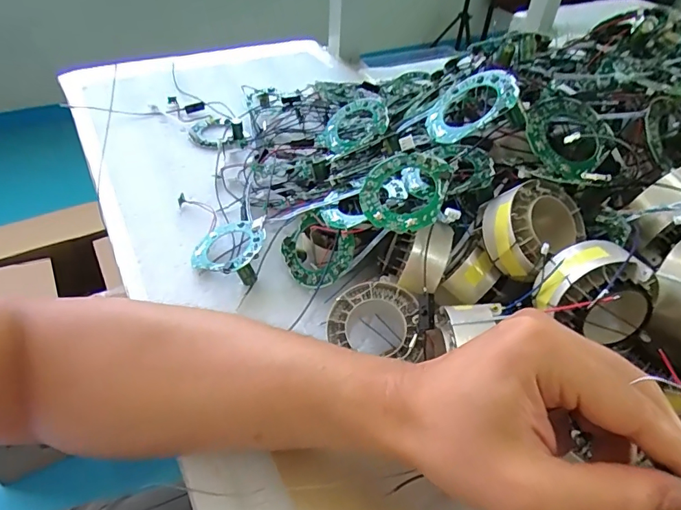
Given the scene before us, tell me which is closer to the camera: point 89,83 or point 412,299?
point 412,299

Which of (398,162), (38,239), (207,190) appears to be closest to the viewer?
(398,162)

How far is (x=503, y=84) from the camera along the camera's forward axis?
324mm

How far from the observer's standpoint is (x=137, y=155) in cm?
54.0

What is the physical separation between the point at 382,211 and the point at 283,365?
0.13m

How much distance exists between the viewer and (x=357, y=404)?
22.7 cm

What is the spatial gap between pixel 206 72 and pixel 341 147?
34.6 cm

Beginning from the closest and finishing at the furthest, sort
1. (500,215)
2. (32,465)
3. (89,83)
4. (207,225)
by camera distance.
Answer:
(500,215) < (207,225) < (89,83) < (32,465)

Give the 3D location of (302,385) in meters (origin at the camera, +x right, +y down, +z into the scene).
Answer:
(-0.019, 0.066, 0.238)

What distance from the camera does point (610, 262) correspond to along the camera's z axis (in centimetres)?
26.9

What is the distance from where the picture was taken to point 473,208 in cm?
36.0

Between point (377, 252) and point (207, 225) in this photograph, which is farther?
point (207, 225)

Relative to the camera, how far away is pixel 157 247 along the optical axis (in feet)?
1.37

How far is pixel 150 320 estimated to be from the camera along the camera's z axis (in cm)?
27.9

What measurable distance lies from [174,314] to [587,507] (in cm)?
23.3

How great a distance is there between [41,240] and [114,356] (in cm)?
119.0

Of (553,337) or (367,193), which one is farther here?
(367,193)

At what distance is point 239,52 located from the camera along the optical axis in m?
0.75

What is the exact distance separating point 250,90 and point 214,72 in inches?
4.89

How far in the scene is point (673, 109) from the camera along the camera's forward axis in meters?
0.36

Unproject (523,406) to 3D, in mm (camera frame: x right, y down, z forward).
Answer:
(71, 59, 183)

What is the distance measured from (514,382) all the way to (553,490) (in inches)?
1.55

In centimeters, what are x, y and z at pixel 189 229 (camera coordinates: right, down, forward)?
(-13.9, -2.4, 43.2)
